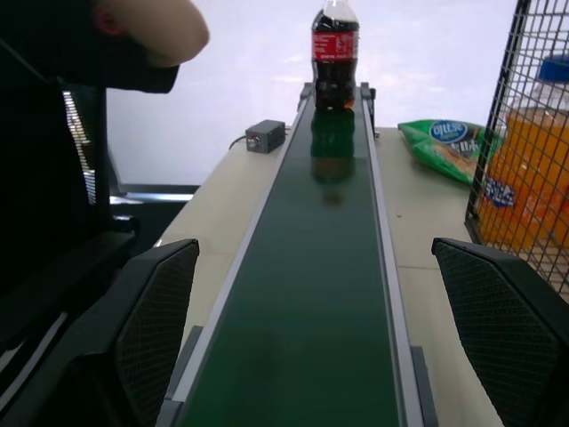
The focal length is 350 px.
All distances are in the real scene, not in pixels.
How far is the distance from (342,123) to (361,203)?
20.7 cm

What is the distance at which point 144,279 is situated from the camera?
70 millimetres

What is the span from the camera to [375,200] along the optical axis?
10.42 inches

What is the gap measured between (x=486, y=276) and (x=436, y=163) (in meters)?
0.39

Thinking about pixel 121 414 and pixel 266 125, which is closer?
pixel 121 414

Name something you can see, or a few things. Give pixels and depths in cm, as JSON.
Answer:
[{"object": "dark green conveyor", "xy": [311, 268], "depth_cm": 19.9}, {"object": "small cola bottle", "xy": [335, 53], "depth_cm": 44.1}, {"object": "small black box", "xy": [264, 135], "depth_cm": 54.2}]

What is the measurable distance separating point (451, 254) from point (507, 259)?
1.8 cm

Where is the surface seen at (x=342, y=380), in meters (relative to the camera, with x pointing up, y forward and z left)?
(-0.066, 0.140, -0.024)

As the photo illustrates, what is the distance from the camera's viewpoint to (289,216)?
24.7cm

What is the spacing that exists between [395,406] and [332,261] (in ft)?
0.29

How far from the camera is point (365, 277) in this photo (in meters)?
0.19

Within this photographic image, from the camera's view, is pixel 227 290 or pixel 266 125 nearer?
pixel 227 290

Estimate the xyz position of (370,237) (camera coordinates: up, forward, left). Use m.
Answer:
(-0.014, 0.222, -0.055)

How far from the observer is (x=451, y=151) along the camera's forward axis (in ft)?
1.50

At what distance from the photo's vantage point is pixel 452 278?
0.306 feet

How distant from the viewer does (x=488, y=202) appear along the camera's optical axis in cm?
30.9

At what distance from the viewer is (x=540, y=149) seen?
26.2 cm

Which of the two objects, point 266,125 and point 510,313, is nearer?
point 510,313
